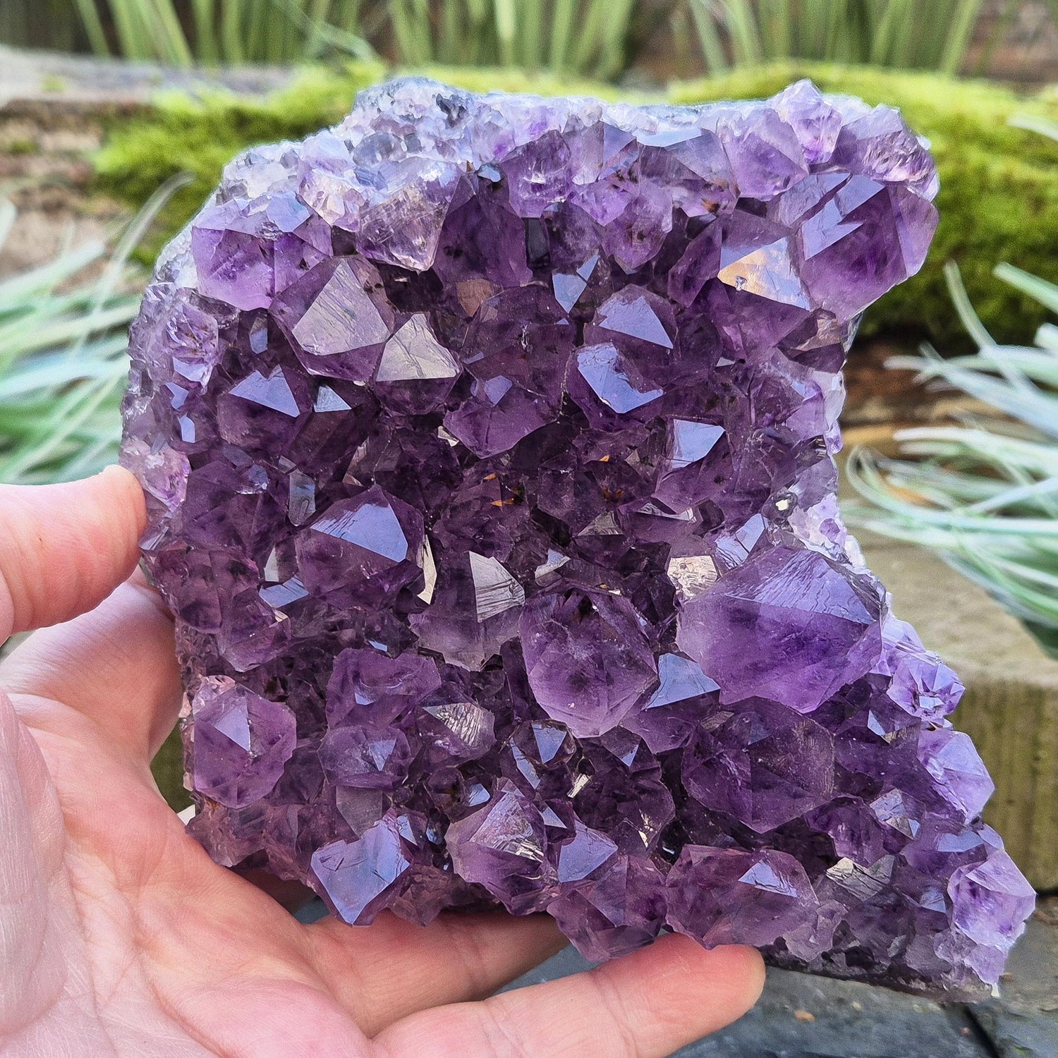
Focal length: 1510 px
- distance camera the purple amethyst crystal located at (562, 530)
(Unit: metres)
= 0.240
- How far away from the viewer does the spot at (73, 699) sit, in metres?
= 0.258
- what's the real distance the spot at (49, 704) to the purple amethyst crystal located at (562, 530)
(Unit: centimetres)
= 9.2
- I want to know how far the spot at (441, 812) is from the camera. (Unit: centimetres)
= 24.8
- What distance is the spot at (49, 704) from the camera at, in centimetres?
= 25.3
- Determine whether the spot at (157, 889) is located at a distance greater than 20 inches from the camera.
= no
